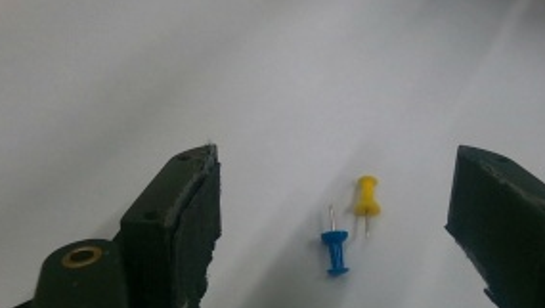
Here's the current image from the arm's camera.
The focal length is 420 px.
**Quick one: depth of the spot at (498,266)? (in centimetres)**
8.0 cm

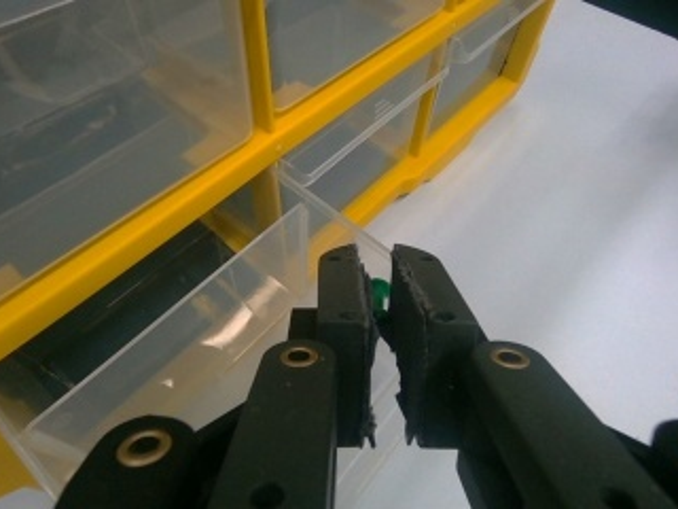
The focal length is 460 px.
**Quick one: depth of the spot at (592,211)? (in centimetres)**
31.6 cm

